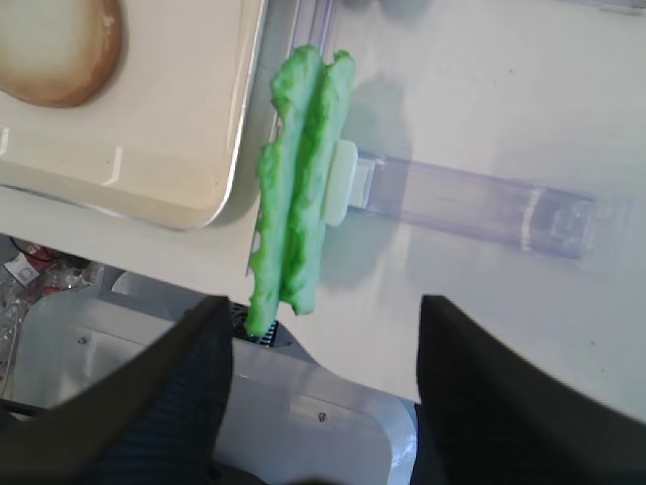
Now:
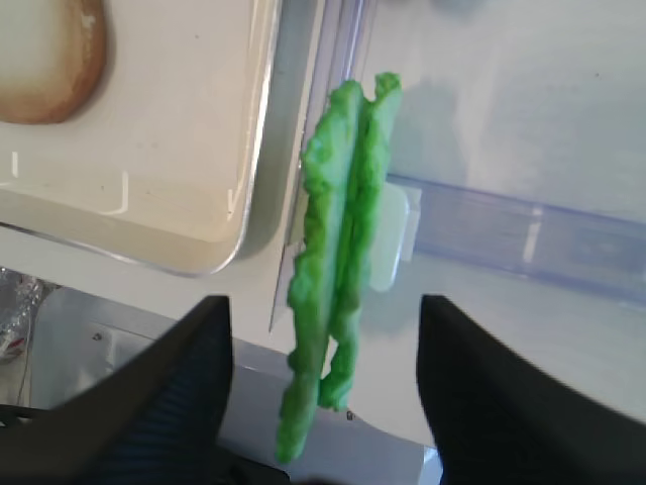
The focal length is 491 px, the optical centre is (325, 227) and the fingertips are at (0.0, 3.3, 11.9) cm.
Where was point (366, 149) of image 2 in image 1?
[321, 93]
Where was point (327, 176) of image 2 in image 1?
[288, 95]
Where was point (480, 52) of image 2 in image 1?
[423, 51]
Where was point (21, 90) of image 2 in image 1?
[47, 75]
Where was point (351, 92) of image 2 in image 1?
[311, 50]
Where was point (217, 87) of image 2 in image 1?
[210, 78]
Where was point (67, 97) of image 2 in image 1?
[85, 82]
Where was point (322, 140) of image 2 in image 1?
[286, 75]
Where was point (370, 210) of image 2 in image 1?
[322, 129]
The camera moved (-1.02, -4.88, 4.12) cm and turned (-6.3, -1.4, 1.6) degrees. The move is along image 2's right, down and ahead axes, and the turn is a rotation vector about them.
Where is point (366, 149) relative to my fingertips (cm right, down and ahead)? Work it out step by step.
Same point in image 1: (321, 93)
Lens distortion: small
Corrected for the turn = (321, 93) rotated by (6.3, 1.4, -1.6) degrees = (328, 33)
Parallax in y = 33 - 149 = -116 px
Pixels from centre = 33 - 227 = -194 px
Depth = (focal length · move down - pixels from centre · move ahead) / parallax = (491 · (-4.88) - (-194) · 4.12) / (-116) = (-2396.08 - (-799.28)) / (-116) = -1596.8 / (-116) = 13.8 cm
Right of the camera = (x - centre x) · depth / focal length = (366 - 325) · 13.8 / 491 = 1.2 cm
Down from the camera = (y - centre y) · depth / focal length = (149 - 227) · 13.8 / 491 = -2.2 cm
From the fingertips = (right, down, depth) - fingertips = (1.2, -2.2, 13.8) - (0.0, 3.3, 11.9) = (1.2, -5.5, 1.9) cm
Between the fingers? no
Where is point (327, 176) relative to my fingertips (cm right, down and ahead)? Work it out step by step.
Same point in image 1: (288, 95)
Lens distortion: small
Corrected for the turn = (288, 95) rotated by (6.3, 1.4, -1.6) degrees = (294, 36)
Parallax in y = 36 - 176 = -140 px
Pixels from centre = 36 - 227 = -191 px
Depth = (focal length · move down - pixels from centre · move ahead) / parallax = (491 · (-4.88) - (-191) · 4.12) / (-140) = (-2396.08 - (-786.92)) / (-140) = -1609.16 / (-140) = 11.5 cm
Right of the camera = (x - centre x) · depth / focal length = (327 - 325) · 11.5 / 491 = 0.0 cm
Down from the camera = (y - centre y) · depth / focal length = (176 - 227) · 11.5 / 491 = -1.2 cm
From the fingertips = (right, down, depth) - fingertips = (0.0, -1.2, 11.5) - (0.0, 3.3, 11.9) = (0.0, -4.5, -0.4) cm
Between the fingers? no
